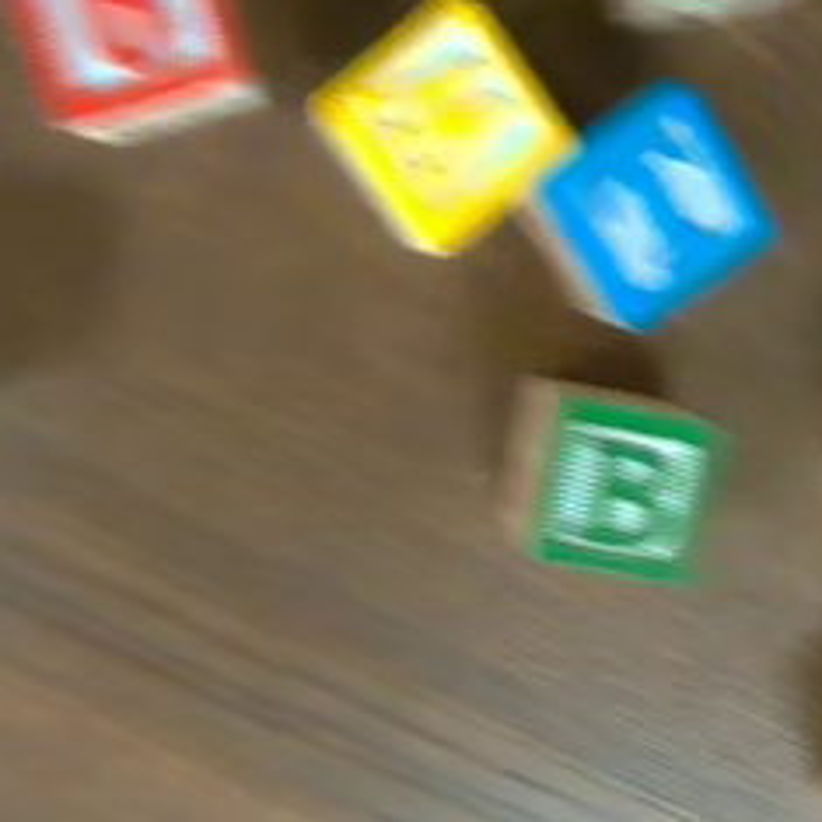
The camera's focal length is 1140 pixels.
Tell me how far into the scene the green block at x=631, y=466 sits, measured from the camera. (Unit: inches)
The camera is 8.0 inches from the green block at x=631, y=466.

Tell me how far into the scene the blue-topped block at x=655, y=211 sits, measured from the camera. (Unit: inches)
The camera is 7.6 inches from the blue-topped block at x=655, y=211.

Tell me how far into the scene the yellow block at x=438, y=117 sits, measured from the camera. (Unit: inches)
The camera is 7.3 inches from the yellow block at x=438, y=117.

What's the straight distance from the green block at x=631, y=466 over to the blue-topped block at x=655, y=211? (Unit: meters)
Looks like 0.044 meters.

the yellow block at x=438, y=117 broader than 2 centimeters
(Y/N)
Y

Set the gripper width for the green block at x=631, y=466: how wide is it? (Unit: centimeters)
3.1 centimeters

